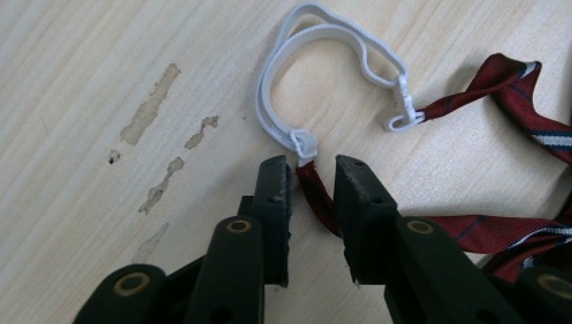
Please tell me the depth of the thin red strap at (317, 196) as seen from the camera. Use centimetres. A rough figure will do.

That's 11 centimetres.

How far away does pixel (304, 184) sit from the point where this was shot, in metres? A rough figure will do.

It's about 0.11 metres away.

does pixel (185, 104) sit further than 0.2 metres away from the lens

No

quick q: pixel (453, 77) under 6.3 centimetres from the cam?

No

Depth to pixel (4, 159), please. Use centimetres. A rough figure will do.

13 centimetres, roughly.

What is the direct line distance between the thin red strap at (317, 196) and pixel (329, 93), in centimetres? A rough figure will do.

My estimate is 4 centimetres.

